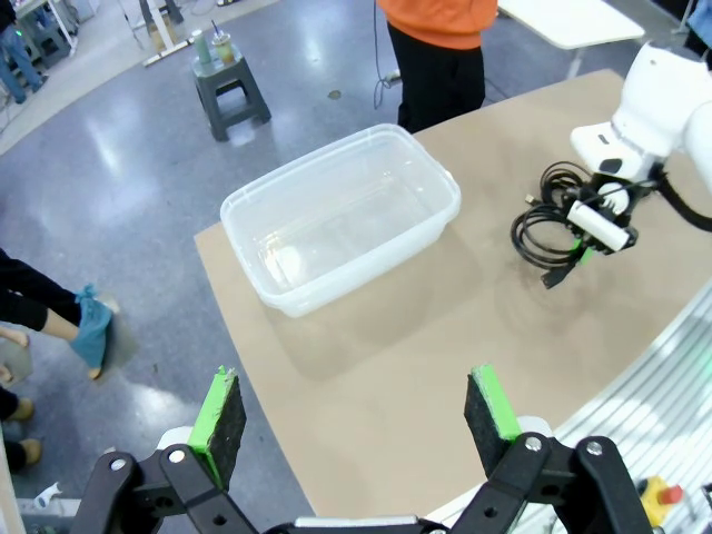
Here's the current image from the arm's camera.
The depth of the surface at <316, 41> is 2.47 m.
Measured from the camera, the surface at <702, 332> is 0.69 m away.
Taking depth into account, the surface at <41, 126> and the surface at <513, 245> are 3.53 m apart.
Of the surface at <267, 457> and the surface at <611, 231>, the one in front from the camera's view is the surface at <611, 231>.
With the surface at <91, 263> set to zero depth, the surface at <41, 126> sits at 0.65 m.
